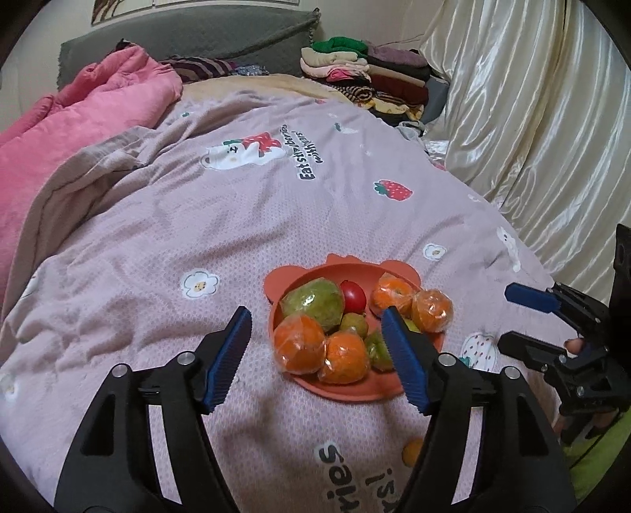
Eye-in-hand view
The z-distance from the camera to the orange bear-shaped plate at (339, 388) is 16 cm.
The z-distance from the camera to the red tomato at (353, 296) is 21 cm.
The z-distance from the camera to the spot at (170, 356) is 15 cm.
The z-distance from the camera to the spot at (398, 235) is 29 cm.
